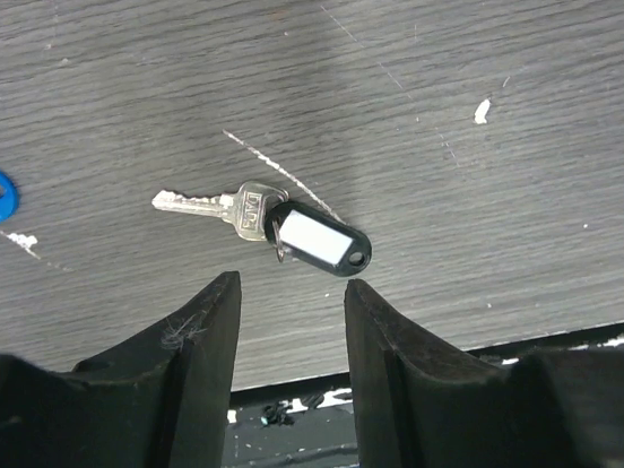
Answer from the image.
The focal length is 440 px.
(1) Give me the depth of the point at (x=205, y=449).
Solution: 3.7 in
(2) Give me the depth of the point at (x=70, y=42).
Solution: 5.8 in
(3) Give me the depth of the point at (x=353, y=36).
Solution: 6.0 in
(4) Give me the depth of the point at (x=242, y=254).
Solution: 7.3 in
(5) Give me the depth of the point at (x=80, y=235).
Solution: 7.0 in
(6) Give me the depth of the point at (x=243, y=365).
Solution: 8.4 in
